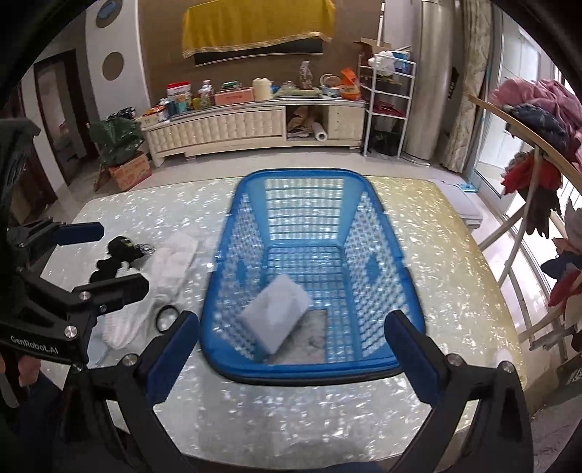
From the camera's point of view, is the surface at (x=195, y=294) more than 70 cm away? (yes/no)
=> No
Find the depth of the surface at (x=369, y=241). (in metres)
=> 0.269 m
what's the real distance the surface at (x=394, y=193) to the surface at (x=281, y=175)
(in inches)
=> 12.5 in
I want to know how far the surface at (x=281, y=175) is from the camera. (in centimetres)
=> 29.8 cm
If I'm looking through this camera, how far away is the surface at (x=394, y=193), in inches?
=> 19.0 in
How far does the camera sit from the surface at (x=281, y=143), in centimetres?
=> 152.4 cm
